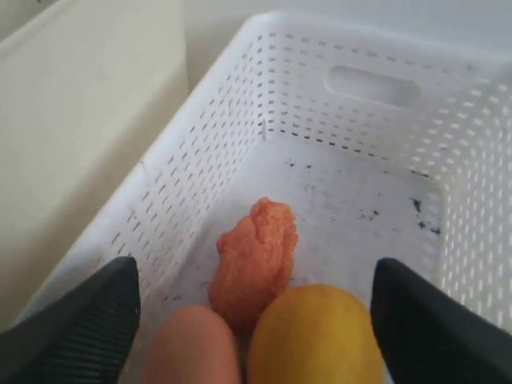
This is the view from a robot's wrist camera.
**Question:** Along the approach direction, how far is the white basket @ (201,184) past the fingertips, in inches?
**Answer:** 3.4 in from the fingertips.

**Question:** Sideways, where's the white basket @ (201,184) compared to the fingertips, in inches?
**Answer:** For the white basket @ (201,184): 1.1 in left.

